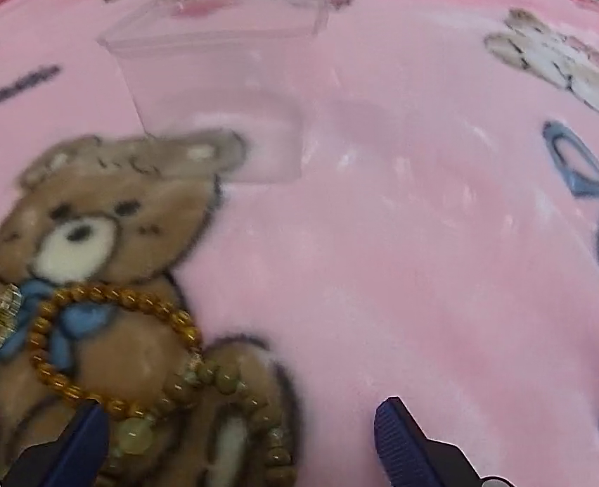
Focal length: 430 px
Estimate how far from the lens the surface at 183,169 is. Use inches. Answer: 8.4in
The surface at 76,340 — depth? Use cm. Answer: 14.0cm
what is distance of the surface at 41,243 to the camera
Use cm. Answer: 17.8cm
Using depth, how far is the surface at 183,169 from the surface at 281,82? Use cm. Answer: 10.3cm
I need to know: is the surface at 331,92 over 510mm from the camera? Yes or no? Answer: No
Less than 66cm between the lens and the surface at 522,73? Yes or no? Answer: Yes
